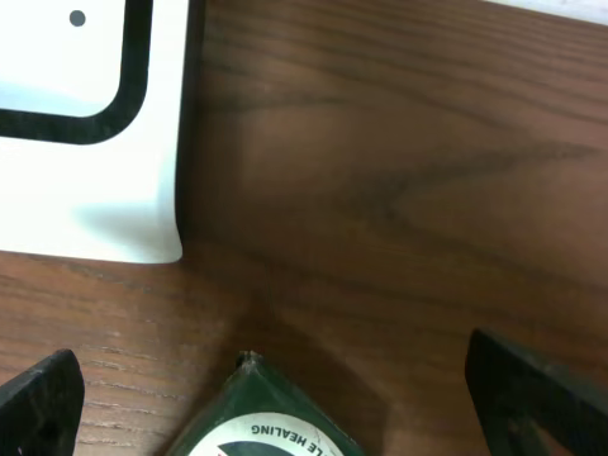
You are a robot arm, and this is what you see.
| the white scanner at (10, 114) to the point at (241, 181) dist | 87 mm |
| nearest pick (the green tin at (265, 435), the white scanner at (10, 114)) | The white scanner |
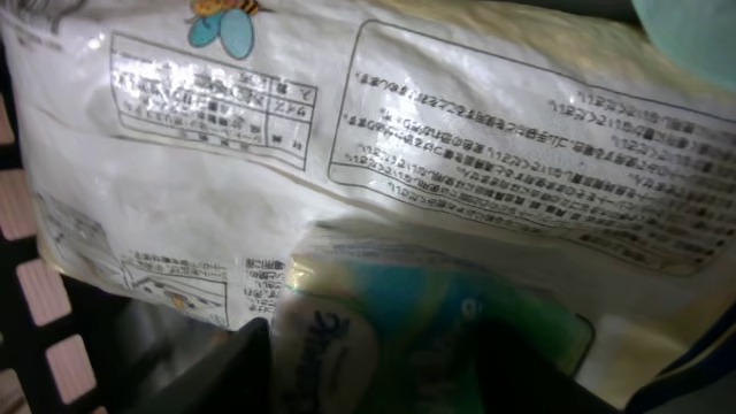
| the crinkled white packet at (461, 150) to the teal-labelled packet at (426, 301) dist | 33 mm |
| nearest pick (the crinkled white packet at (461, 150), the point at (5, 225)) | The crinkled white packet at (461, 150) |
